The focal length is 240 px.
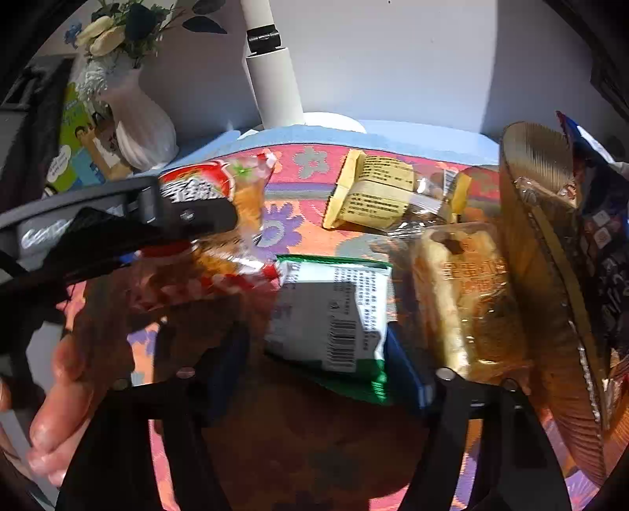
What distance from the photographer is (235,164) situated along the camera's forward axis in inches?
5.89

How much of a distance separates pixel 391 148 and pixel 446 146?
0.356 ft

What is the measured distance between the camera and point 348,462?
85 mm

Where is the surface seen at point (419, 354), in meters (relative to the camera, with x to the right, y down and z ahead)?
(0.042, 0.036, 0.084)

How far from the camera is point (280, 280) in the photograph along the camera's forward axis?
0.122 metres

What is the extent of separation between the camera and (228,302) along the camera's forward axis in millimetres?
143

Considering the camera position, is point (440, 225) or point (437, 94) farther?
point (437, 94)

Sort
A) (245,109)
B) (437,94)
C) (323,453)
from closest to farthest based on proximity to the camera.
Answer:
(323,453) < (437,94) < (245,109)

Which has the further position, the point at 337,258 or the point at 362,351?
the point at 337,258

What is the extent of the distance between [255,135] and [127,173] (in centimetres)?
31.6

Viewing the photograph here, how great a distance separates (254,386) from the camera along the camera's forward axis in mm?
113

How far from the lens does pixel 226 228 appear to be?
0.376 feet

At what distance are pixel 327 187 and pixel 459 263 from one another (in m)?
0.109

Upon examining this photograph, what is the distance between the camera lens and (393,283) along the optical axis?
0.134 m

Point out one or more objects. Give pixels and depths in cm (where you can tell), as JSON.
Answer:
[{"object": "white lamp pole", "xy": [275, 87], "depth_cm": 20.0}, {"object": "yellow packet", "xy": [377, 193], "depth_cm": 13.7}, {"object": "book", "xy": [75, 149]}, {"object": "brown ribbed basket", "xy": [550, 236]}, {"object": "clear-wrapped pastry", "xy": [464, 295]}, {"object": "dark blue bag", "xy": [606, 236]}]

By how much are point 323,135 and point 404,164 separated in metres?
0.086

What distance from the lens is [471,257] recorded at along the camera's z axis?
0.321ft

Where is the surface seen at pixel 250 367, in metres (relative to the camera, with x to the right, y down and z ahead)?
(-0.033, 0.057, 0.119)
